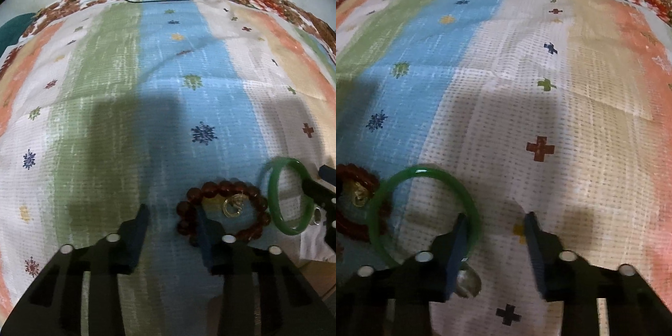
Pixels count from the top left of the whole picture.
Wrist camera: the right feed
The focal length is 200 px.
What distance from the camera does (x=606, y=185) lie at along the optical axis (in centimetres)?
13.2

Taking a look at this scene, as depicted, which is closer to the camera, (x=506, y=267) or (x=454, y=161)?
(x=506, y=267)

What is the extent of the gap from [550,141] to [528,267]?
3.43 inches

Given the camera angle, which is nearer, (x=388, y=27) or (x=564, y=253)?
(x=564, y=253)

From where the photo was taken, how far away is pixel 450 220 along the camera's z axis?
121 millimetres

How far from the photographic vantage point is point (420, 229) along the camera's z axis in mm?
118

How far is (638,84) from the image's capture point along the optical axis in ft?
0.575

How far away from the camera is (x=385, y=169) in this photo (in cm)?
13.2

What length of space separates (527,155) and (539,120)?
3.1 centimetres

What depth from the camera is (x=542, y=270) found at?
0.075 meters

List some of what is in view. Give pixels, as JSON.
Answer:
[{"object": "green bangle", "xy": [422, 172]}, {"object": "bracelet", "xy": [349, 222]}]

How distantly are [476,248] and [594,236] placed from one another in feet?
0.257

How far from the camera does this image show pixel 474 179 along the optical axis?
0.427 ft

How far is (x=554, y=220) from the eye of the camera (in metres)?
0.122

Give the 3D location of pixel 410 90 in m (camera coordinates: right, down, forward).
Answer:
(-0.083, -0.070, 0.157)

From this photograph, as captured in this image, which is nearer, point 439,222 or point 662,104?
point 439,222

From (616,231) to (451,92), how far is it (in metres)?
0.168

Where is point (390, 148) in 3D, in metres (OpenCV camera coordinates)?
(-0.087, -0.015, 0.137)
